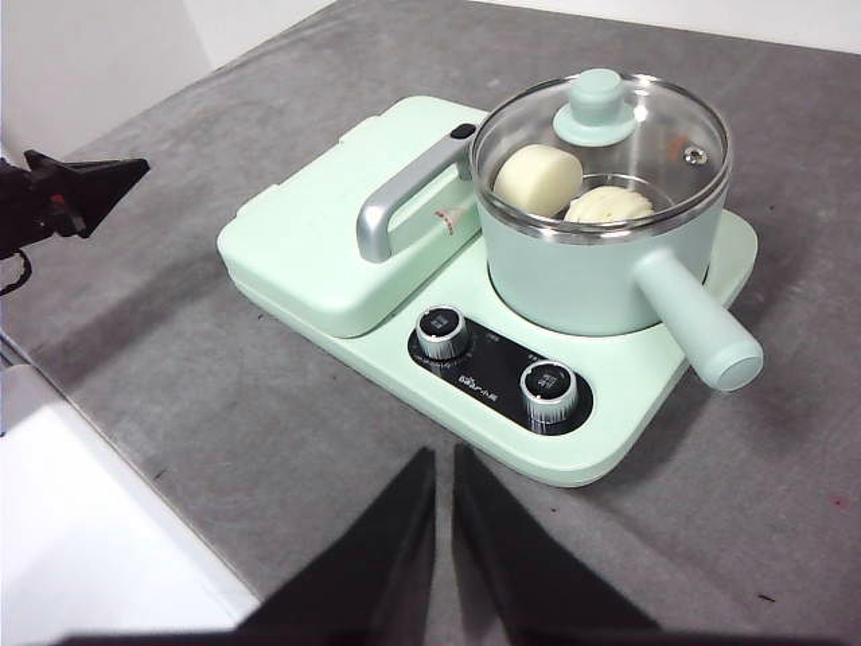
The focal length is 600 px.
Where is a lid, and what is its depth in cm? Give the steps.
Pixel: (641, 135)
Opposite edges: (474, 177), (729, 134)
Apparent span = √((729 - 474)² + (177 - 134)²) = 259 px
Physical span ≈ 15.4 cm
Distance from the camera = focal length × physical span / apparent span = 600 × 15.4 / 259 = 35.7 cm
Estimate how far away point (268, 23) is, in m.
1.314
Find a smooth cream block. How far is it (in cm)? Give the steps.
Pixel: (606, 202)
Opposite edges: (571, 204), (651, 204)
Apparent span = 651 - 571 = 80 px
Physical span ≈ 5.0 cm
Distance from the camera = focal length × physical span / apparent span = 600 × 5.0 / 80 = 37.5 cm
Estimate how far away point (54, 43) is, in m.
1.269
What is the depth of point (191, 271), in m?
0.600
